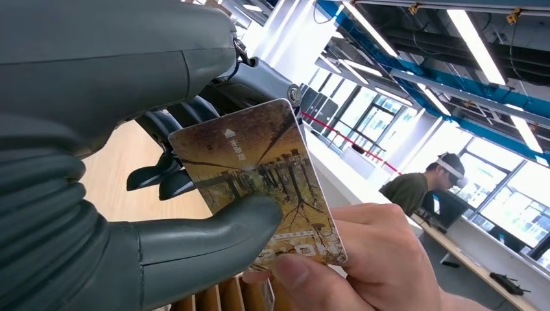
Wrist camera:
Pixel (419, 193) is at a depth of 1.78 m.
